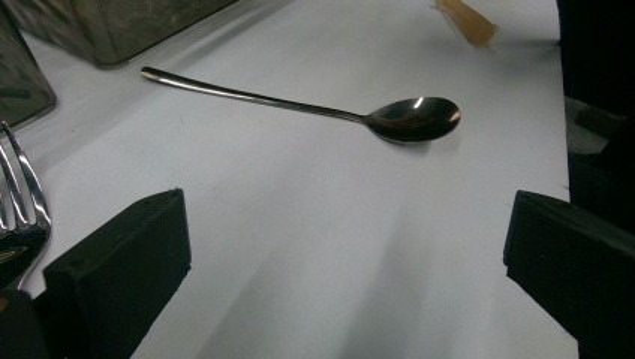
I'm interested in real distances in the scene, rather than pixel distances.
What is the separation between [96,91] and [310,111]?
119 mm

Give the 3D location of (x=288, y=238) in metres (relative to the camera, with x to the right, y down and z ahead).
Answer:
(-0.013, 0.025, 0.141)

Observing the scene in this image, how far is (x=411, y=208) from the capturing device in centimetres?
16.1

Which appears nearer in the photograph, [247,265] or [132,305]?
[132,305]

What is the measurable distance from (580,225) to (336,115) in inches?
5.71

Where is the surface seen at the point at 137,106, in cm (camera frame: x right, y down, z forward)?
(-9.8, -3.9, 17.5)

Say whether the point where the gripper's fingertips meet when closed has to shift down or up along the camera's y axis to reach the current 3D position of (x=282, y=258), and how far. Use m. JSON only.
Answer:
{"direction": "down", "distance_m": 0.025}

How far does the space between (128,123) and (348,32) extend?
0.593 feet

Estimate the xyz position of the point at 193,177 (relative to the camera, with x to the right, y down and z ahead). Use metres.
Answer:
(-0.058, -0.001, 0.153)

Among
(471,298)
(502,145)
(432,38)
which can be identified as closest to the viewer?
(471,298)

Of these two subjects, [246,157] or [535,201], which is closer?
[535,201]

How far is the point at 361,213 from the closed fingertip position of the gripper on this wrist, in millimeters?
43

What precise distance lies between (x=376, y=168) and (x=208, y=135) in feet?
0.296

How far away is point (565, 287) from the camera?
6.5 cm

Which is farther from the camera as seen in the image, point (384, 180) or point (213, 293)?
point (384, 180)

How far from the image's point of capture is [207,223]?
0.139 meters

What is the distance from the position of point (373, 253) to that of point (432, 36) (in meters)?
0.223

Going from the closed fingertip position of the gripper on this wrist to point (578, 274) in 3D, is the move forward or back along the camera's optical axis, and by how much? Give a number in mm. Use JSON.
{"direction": "back", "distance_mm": 51}

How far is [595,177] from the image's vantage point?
29.7 centimetres

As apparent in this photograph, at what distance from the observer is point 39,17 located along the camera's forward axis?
18.3 cm

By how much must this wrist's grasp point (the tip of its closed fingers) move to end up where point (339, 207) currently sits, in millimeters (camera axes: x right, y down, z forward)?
(1, 6, 41)

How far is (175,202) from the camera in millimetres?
77

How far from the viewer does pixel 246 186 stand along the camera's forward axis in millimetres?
154

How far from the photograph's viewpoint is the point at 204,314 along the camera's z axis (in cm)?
11.6

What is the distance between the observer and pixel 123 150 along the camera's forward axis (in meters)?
0.156

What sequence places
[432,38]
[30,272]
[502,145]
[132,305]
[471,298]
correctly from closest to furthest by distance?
[132,305], [30,272], [471,298], [502,145], [432,38]

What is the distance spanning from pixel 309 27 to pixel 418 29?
10.0 centimetres
